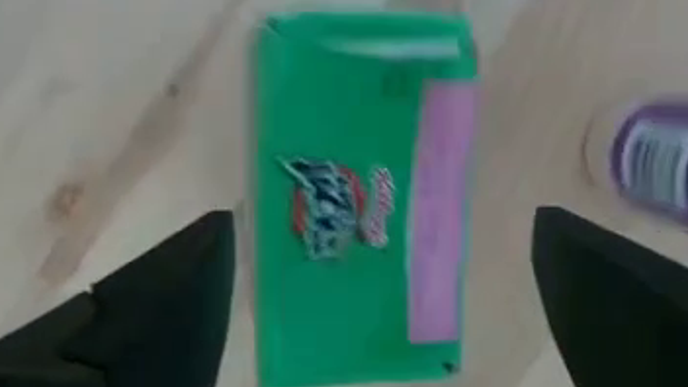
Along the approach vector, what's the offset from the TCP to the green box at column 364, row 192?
~15 millimeters.
